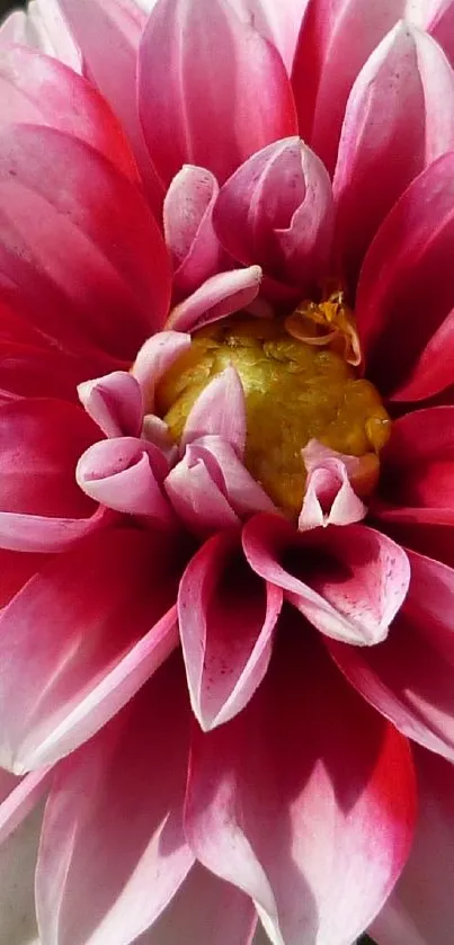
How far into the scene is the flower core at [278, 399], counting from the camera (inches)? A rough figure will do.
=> 6 in
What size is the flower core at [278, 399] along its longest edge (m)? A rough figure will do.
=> 0.02 m
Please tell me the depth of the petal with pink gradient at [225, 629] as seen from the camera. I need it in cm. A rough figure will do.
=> 15 cm
